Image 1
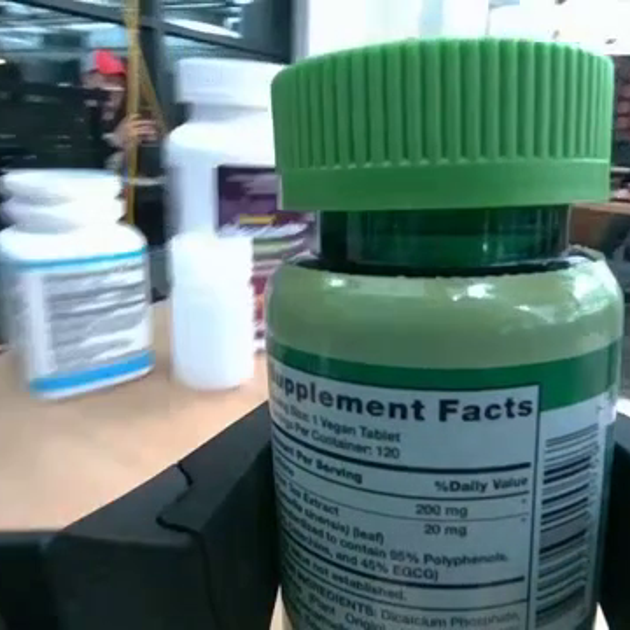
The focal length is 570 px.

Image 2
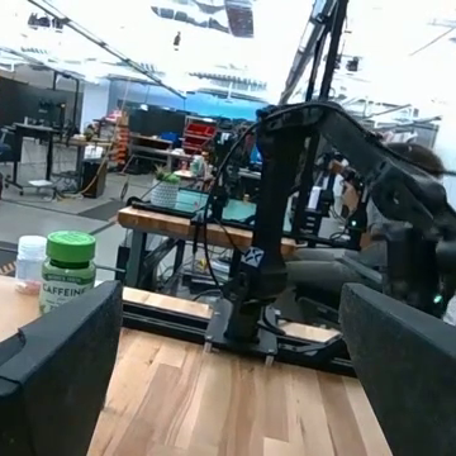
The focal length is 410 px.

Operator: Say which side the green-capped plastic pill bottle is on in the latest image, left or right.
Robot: Left
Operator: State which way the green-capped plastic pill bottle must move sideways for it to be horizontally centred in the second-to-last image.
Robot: Left
